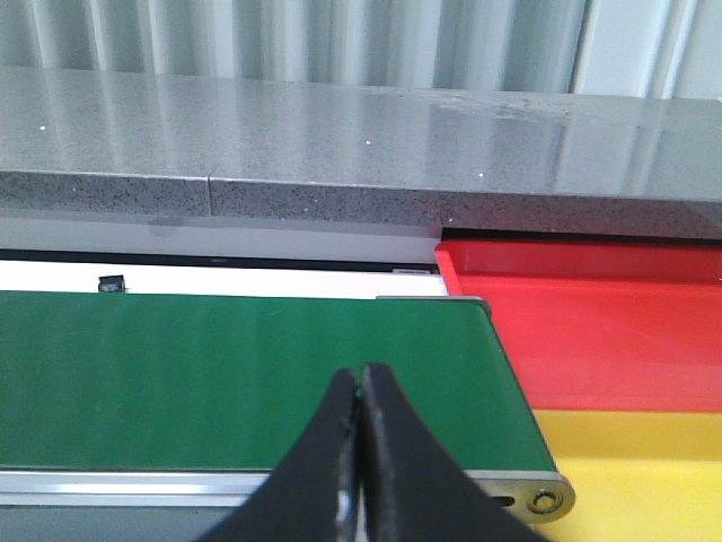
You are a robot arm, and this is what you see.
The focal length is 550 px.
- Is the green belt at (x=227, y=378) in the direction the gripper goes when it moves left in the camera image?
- yes
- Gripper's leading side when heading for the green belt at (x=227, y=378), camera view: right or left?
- left
